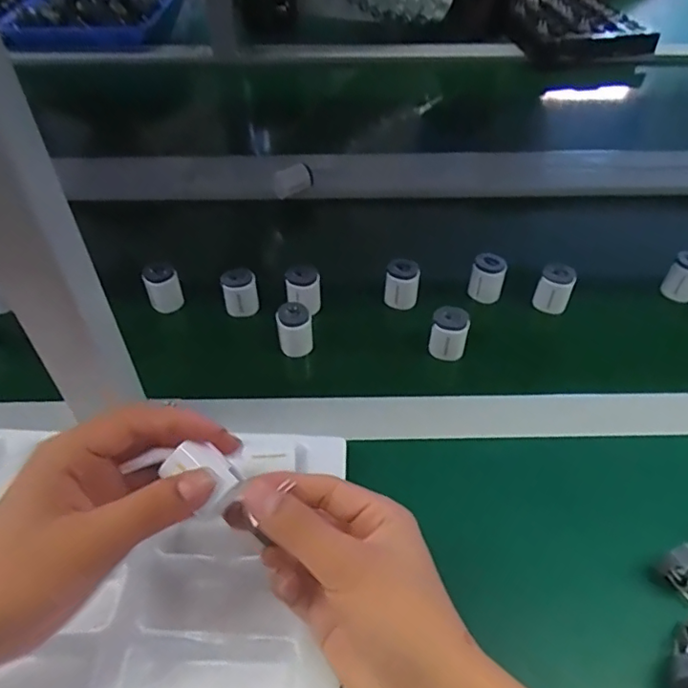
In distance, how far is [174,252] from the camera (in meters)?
0.743

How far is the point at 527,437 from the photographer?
0.441m

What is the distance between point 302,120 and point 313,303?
72.8 centimetres

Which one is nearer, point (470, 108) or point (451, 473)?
point (451, 473)

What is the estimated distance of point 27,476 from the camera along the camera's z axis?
27.0 cm

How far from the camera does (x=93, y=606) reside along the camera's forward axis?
0.333 meters

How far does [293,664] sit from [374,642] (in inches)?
3.37

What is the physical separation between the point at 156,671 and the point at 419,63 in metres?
0.952

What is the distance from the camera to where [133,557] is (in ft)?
1.125

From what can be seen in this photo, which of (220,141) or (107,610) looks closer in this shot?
(107,610)

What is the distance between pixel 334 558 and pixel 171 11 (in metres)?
1.019

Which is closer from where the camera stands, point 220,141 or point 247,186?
point 247,186

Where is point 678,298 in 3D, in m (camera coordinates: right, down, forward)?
(0.319, -0.043, 0.545)

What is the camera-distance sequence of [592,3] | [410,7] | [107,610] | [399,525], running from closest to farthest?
[399,525] < [107,610] < [410,7] < [592,3]

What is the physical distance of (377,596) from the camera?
0.266 meters

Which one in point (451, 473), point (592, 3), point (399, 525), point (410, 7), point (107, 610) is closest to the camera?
point (399, 525)

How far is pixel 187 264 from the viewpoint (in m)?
0.776

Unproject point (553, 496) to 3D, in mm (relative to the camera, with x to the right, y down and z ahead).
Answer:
(150, 109, 410)

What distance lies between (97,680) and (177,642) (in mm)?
44

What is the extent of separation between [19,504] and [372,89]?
3.129 ft

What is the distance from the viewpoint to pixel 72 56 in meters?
1.003

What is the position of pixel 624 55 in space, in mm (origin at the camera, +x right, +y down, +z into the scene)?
(445, -457, 908)

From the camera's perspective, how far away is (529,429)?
44.4cm
